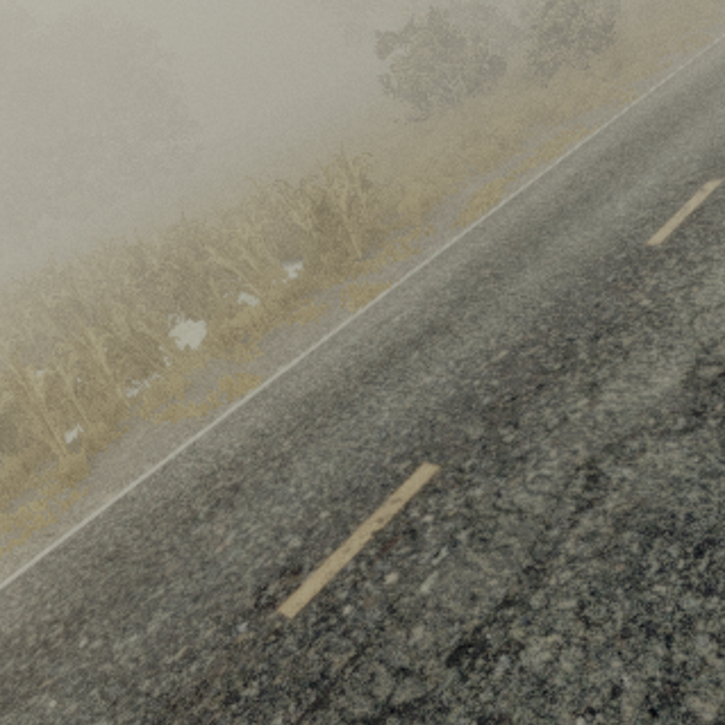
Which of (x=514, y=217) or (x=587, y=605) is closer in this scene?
(x=587, y=605)

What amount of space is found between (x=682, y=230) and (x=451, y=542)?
5.12m

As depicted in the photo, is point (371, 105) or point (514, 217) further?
point (371, 105)

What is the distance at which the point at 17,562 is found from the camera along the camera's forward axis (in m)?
7.91

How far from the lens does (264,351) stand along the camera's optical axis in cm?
1115

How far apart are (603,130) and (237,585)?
1203cm

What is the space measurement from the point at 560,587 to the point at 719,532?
0.94 meters

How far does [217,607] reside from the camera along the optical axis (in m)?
5.57

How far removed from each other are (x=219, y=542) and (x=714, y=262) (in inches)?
213

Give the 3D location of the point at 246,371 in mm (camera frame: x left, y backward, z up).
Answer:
(1763, -10655, -106)

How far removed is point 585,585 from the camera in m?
4.70

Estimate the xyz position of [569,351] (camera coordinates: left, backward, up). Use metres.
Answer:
(-1.81, -7.17, 0.15)

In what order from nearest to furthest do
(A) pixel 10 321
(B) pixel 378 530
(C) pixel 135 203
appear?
(B) pixel 378 530 → (A) pixel 10 321 → (C) pixel 135 203

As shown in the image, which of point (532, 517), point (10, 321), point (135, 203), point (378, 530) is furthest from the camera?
point (135, 203)

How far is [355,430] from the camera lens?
287 inches

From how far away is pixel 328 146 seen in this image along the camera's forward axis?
28.7 metres

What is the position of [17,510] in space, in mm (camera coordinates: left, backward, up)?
(4607, -9218, -1962)

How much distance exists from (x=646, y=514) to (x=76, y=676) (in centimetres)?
414

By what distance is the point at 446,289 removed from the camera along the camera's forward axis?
9902mm

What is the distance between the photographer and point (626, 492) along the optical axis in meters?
5.28

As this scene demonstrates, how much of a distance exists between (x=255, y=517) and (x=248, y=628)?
54.1 inches

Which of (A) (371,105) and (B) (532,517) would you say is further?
(A) (371,105)
